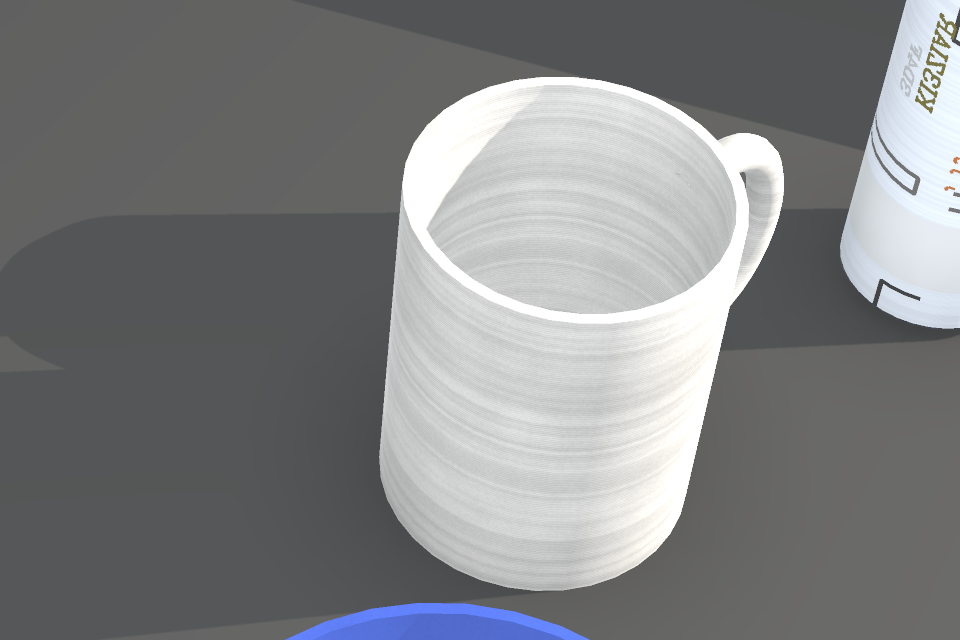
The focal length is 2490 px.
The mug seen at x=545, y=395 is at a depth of 0.58 metres.
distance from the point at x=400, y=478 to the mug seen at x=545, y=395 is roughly 0.07 metres
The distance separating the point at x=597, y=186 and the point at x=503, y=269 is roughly 0.04 metres.
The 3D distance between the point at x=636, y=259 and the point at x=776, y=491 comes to 0.07 metres.
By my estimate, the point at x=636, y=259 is 0.65 metres from the camera.
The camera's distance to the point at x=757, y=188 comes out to 0.65 metres.
